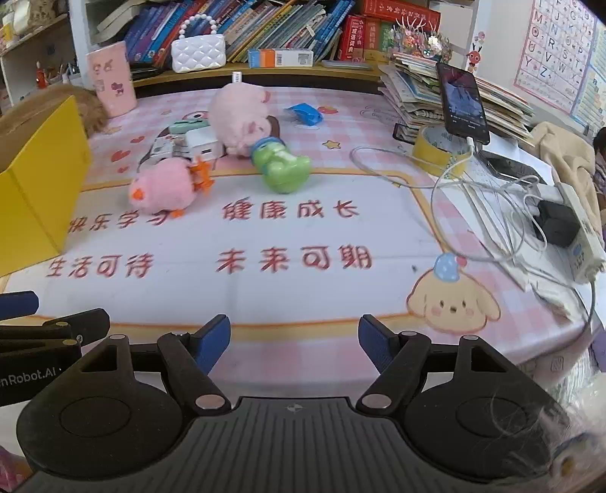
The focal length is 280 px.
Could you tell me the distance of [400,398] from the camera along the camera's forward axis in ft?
0.187

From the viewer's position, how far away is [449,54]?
0.512 meters

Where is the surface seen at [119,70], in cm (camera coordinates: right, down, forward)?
(-35.0, -36.5, 40.4)

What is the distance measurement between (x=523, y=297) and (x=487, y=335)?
0.083 meters

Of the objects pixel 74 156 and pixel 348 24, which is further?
pixel 348 24

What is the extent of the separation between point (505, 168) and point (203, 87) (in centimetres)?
65.8

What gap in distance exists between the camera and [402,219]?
287mm

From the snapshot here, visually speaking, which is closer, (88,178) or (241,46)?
(88,178)

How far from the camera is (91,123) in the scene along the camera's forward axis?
0.414m

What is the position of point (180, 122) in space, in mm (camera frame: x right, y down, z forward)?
(-179, -205, 392)

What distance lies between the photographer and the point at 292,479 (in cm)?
3.6

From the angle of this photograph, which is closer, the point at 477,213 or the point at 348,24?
the point at 477,213

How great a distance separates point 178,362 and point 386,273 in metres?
0.205

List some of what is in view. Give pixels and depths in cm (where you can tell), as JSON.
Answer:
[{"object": "green dinosaur toy", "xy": [281, 168], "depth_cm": 27.1}, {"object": "phone", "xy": [461, 102], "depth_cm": 33.3}, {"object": "blue toy", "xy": [305, 113], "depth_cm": 40.7}, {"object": "larger pink pig plush", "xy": [238, 118], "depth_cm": 30.6}, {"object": "power strip", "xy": [585, 248]}, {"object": "tape roll", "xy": [441, 148]}]

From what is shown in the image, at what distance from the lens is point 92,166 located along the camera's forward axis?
0.343 meters

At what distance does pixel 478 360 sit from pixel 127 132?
1.799ft

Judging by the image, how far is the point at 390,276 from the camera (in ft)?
0.783

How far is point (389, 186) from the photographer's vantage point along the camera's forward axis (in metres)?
0.324
